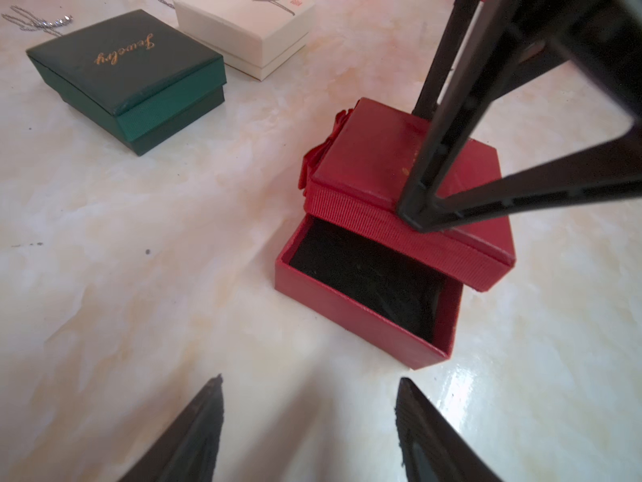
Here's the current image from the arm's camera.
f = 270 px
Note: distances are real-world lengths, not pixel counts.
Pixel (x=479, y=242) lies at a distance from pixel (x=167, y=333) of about 140 mm.
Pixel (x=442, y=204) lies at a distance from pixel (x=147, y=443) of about 142 mm.
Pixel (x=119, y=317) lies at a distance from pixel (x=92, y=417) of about 38 mm.
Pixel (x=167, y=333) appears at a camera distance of 127 mm.
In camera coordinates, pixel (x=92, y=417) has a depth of 108 mm.
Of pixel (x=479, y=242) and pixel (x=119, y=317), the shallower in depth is pixel (x=479, y=242).
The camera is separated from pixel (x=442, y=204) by 93 mm.
